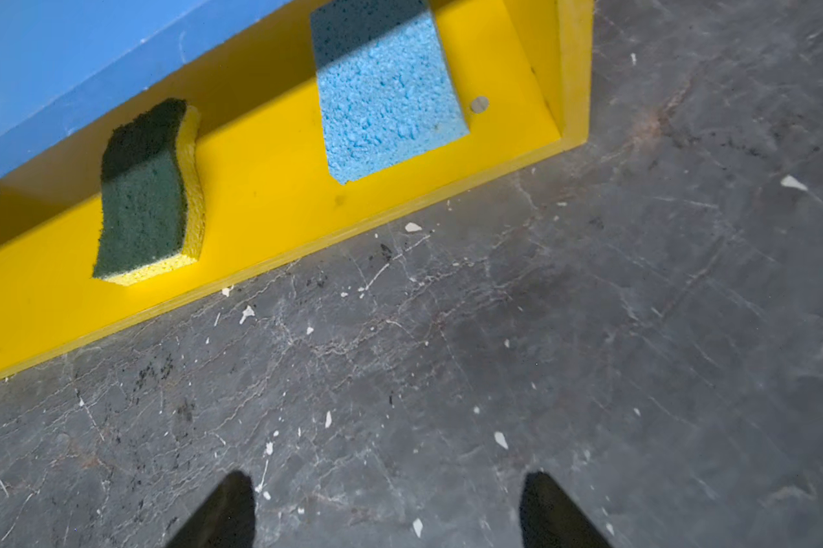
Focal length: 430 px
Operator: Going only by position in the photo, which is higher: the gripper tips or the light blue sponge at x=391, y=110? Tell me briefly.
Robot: The light blue sponge at x=391, y=110 is higher in the photo.
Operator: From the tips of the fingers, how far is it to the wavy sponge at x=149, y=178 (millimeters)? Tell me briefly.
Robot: Something like 255 mm.
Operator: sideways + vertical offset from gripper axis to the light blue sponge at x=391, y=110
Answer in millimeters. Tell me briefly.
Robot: Go 3 mm left and 43 mm up.
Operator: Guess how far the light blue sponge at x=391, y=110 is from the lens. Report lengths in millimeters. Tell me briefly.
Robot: Maybe 232 mm.
